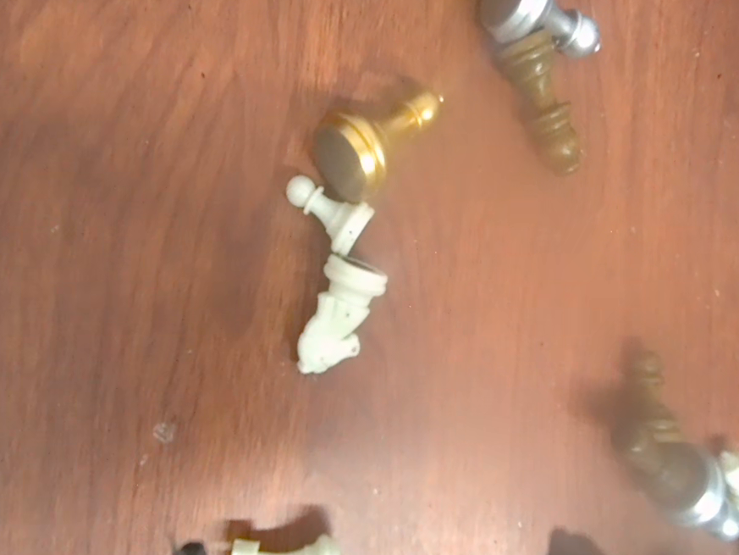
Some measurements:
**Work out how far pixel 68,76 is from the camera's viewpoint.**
14.8 cm or so.

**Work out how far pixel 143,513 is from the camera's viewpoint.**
15.6 cm or so.

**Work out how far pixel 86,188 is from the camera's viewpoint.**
15.0 cm or so.

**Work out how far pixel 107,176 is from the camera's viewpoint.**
15.1 cm or so.

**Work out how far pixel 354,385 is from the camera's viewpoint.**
17.0 cm or so.

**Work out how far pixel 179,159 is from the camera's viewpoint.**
15.6 cm or so.

